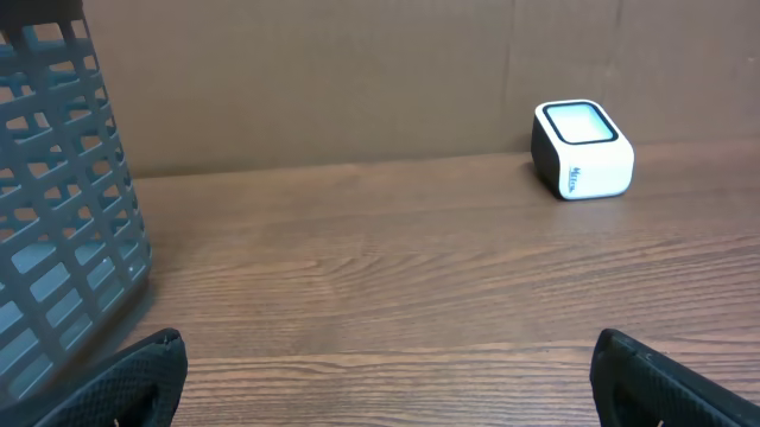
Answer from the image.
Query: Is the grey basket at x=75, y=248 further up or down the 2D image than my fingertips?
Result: Up.
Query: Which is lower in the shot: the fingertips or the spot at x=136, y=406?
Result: The spot at x=136, y=406.
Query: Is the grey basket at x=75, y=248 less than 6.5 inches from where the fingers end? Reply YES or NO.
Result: NO.
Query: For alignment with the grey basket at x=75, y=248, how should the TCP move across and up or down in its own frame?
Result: 8.4 inches to the left, 2.6 inches down.
